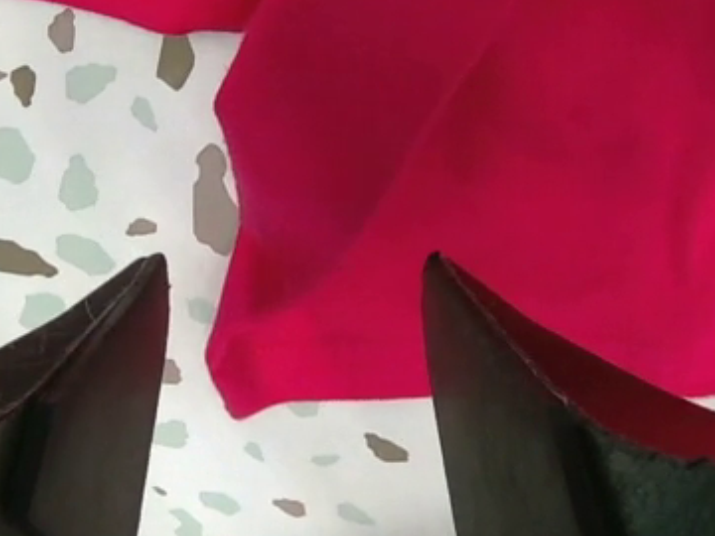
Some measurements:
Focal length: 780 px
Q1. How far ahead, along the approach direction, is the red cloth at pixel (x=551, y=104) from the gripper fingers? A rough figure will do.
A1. approximately 3cm

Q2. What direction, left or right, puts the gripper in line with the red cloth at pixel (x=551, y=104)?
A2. right

